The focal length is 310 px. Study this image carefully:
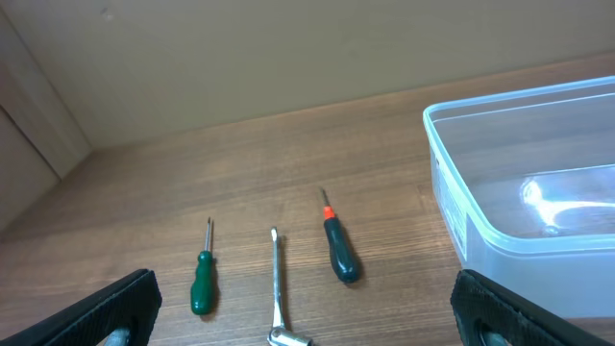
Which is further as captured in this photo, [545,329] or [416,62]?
[416,62]

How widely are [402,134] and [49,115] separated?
24.59 inches

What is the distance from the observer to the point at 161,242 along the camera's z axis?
1.240ft

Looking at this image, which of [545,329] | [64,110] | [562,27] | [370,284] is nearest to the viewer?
[545,329]

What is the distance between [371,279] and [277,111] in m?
0.415

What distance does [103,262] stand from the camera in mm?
369

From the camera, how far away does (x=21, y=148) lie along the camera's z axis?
516 millimetres

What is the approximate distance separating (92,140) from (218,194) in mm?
405

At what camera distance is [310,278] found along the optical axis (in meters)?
0.293

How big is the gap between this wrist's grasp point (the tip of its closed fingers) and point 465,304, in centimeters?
4.6

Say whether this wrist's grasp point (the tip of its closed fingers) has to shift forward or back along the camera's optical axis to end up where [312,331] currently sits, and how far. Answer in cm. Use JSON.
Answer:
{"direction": "forward", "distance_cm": 15.6}

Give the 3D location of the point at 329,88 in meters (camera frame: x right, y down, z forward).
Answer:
(0.039, -0.160, 0.585)

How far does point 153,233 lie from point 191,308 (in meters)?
0.154

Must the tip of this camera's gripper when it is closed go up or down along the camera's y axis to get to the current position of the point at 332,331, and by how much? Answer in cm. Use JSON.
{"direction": "down", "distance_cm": 9.2}

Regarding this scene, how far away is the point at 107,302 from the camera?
7.2 cm

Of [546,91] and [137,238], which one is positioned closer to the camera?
[546,91]

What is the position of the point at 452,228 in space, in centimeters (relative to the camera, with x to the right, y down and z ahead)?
(13.3, 5.0, 28.7)

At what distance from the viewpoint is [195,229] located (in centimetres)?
38.5

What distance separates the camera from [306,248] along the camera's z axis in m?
0.324

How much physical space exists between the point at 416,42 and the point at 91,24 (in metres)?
0.551

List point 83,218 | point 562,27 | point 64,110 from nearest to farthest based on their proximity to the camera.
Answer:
1. point 83,218
2. point 562,27
3. point 64,110

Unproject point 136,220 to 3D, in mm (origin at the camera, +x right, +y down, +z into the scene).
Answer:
(-234, 64, 424)

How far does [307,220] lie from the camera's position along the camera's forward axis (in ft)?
1.174

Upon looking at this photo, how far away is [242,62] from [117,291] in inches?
21.13

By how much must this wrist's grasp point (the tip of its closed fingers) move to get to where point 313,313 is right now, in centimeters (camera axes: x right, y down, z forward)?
(0.6, 8.5, 16.9)

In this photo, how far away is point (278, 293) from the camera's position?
0.924 ft

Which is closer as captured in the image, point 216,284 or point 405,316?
point 405,316
